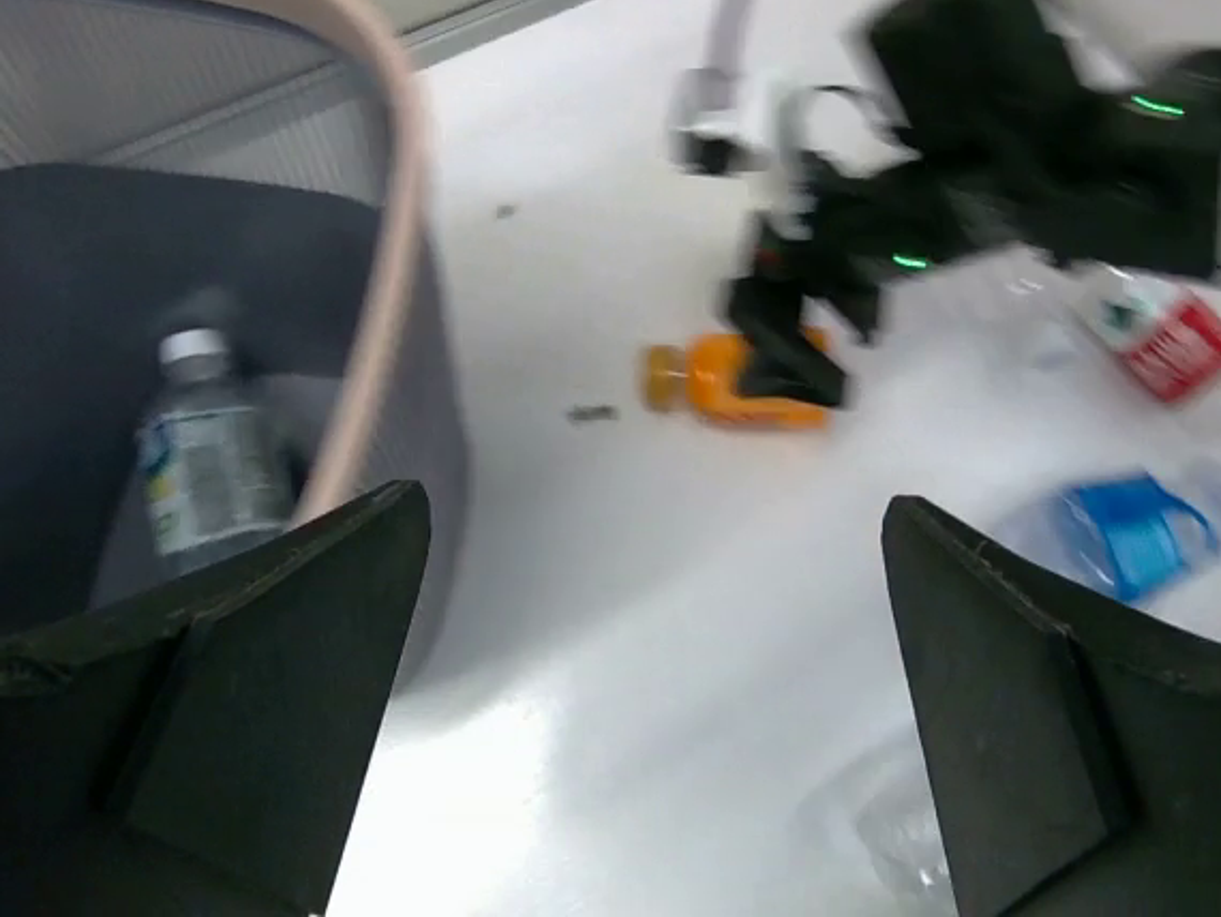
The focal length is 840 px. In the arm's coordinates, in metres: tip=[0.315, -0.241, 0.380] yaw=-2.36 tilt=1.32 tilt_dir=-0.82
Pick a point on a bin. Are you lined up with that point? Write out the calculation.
Bin: at (210, 136)
Going straight down, the gripper lands at: (603, 706)
Error right in the image ≈ -0.175 m
Error up in the image ≈ 0.198 m
Image right, in the arm's axes = (cos(yaw), sin(yaw)) = (cos(-2.36), sin(-2.36)) = (-0.710, -0.704)
Image up, in the arm's axes = (-sin(yaw), cos(yaw)) = (0.704, -0.710)
Move = error right × image right + error up × image up = -0.175 × (-0.710, -0.704) + 0.198 × (0.704, -0.710) = (0.264, -0.017) m
Goal = tip + move = (0.315, -0.241) + (0.264, -0.017) = (0.579, -0.258) m
Distance to move = √(0.264² + (-0.017)²) = 0.265 m
Lined up (within 0.02 m)? 0.265 ≥ 0.02, so no
